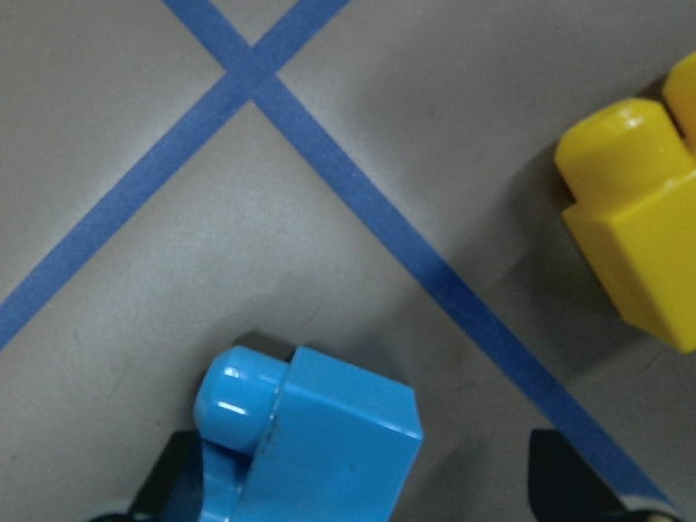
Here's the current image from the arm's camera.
> Where does the yellow block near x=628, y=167 sit, left or right, with respect to the gripper?
right
